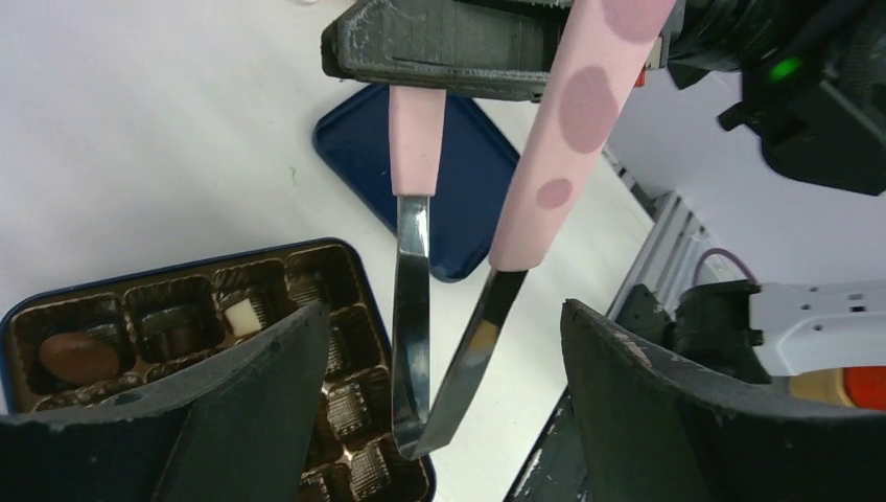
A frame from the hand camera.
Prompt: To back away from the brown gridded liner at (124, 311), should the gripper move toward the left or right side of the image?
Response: right

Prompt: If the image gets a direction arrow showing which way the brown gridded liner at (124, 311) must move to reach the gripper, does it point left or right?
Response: right

